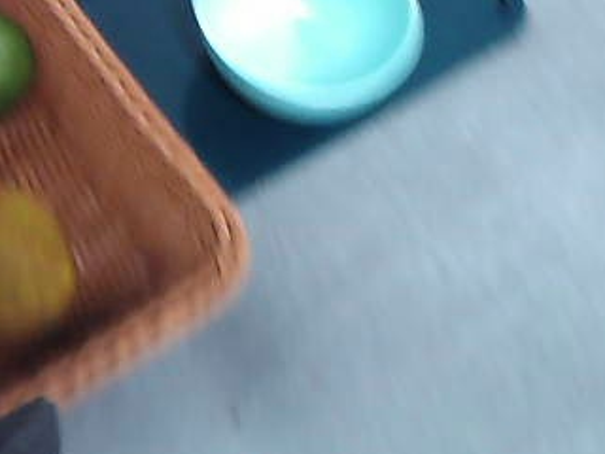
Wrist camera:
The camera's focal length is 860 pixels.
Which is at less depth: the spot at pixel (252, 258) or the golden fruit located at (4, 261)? The golden fruit located at (4, 261), it seems.
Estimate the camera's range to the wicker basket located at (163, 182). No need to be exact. The wicker basket located at (163, 182) sits about 406 mm away.
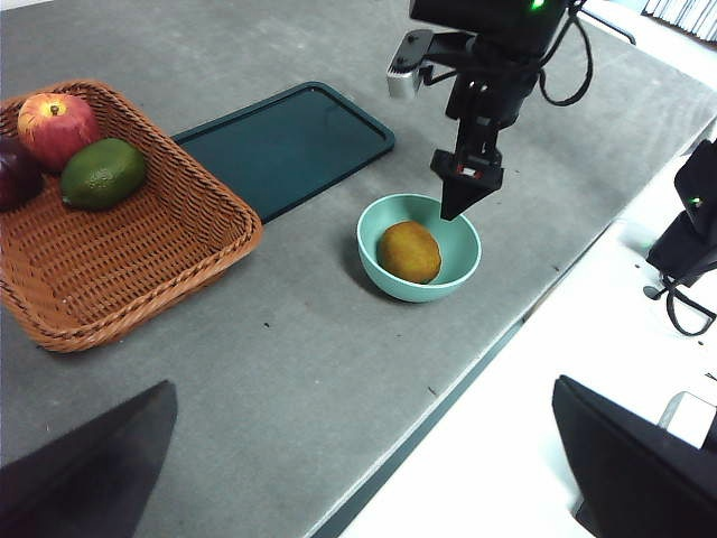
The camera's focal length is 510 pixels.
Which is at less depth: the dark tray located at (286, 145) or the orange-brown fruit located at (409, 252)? The orange-brown fruit, it seems.
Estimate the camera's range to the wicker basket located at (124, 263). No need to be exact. The wicker basket located at (124, 263) sits about 462 mm away.
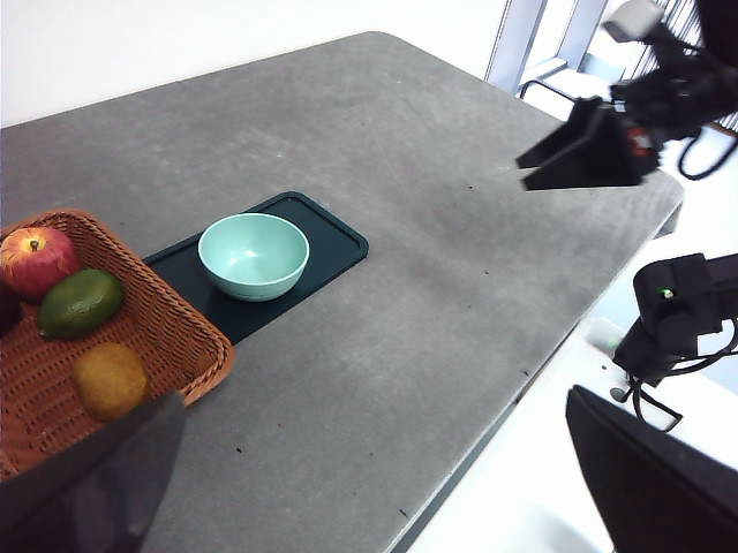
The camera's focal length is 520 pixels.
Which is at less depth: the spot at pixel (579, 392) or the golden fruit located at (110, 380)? The spot at pixel (579, 392), it seems.
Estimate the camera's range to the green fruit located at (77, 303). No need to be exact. The green fruit located at (77, 303) sits about 496 mm away.
